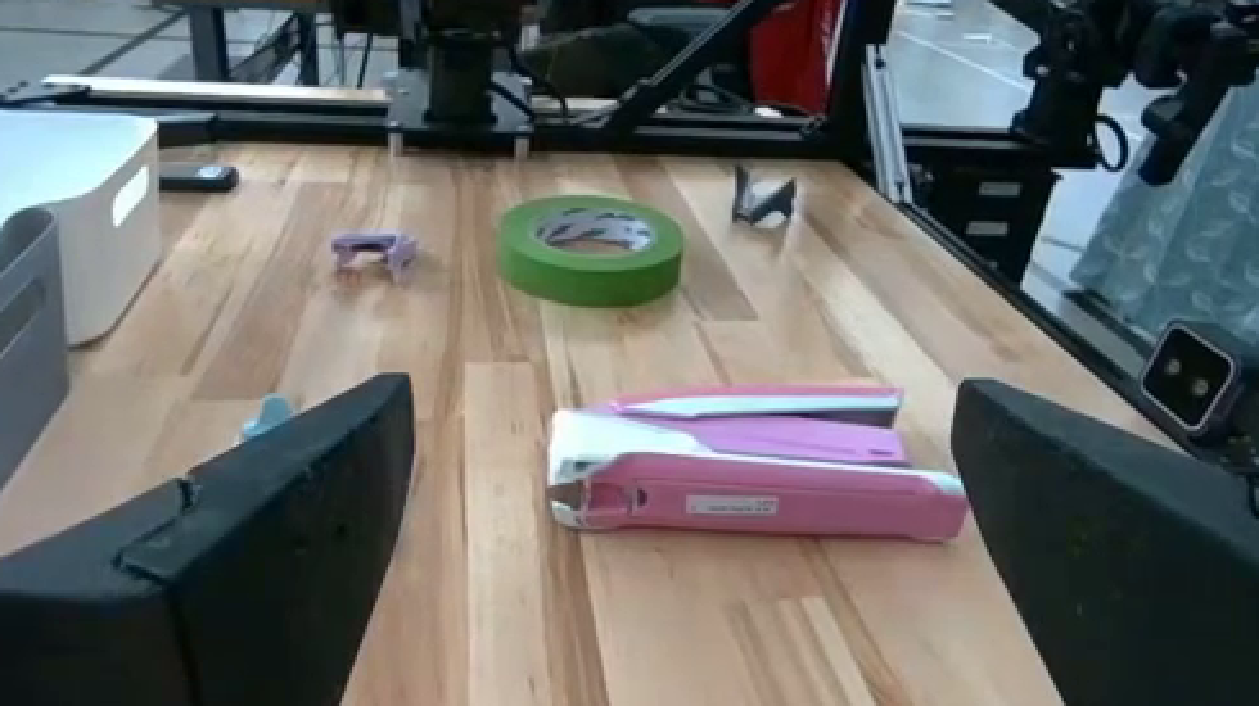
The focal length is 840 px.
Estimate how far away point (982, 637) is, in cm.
30.7
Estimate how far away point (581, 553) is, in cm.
32.7
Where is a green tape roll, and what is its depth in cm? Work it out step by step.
Location: (581, 278)
Endpoints: (499, 251), (682, 251)
Size in pixels = 682 − 499 = 183 px
True size ≈ 11.6 cm
Depth = focal length × true size / size in pixels = 840 × 11.6 / 183 = 53.2 cm
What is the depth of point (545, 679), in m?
0.28
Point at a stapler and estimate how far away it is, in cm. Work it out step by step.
Location: (772, 458)
Endpoints: (548, 453), (908, 464)
Size in pixels = √((908 − 548)² + (464 − 453)²) = 360 px
True size ≈ 15.3 cm
Depth = focal length × true size / size in pixels = 840 × 15.3 / 360 = 35.7 cm
